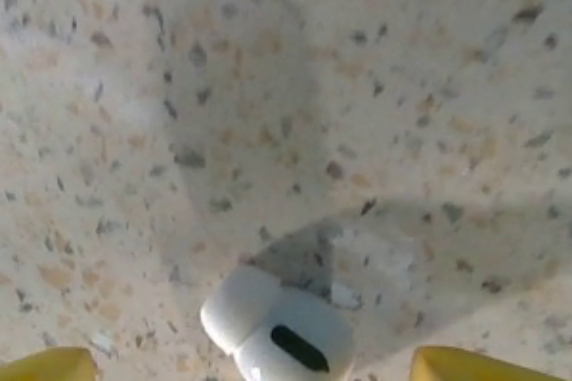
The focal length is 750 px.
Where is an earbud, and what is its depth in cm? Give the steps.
Location: (286, 337)
Opposite edges: (226, 352), (352, 360)
Size in pixels = √((352 - 226)² + (360 - 352)²) = 126 px
Actual size ≈ 1.8 cm
Depth = focal length · actual size / size in pixels = 750 · 1.8 / 126 = 10.7 cm
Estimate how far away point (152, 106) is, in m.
0.105
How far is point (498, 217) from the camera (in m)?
0.099
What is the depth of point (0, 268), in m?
0.122
